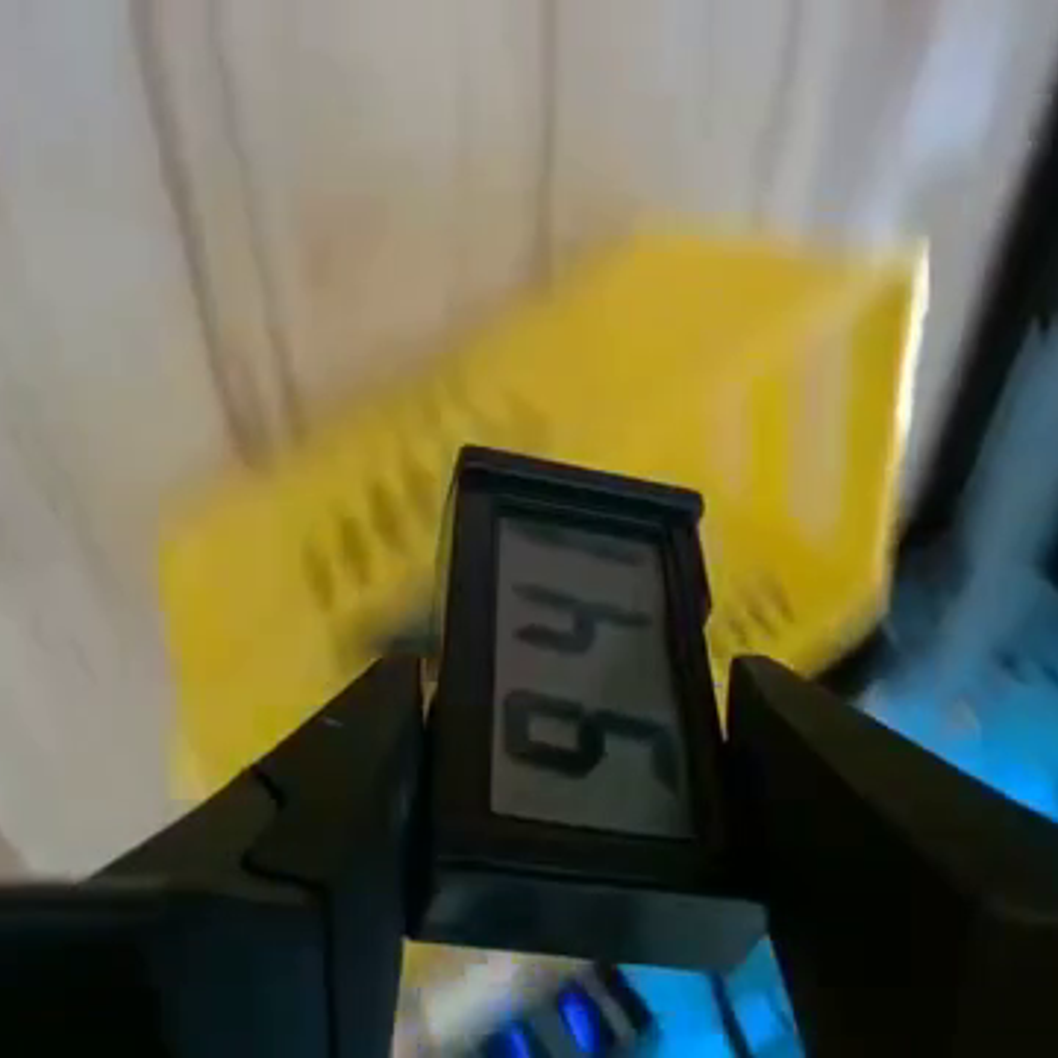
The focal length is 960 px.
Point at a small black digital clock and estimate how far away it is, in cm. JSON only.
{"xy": [583, 868], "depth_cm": 8.6}
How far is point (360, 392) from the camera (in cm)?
18.8
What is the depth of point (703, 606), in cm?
11.3
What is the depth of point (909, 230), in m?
0.263
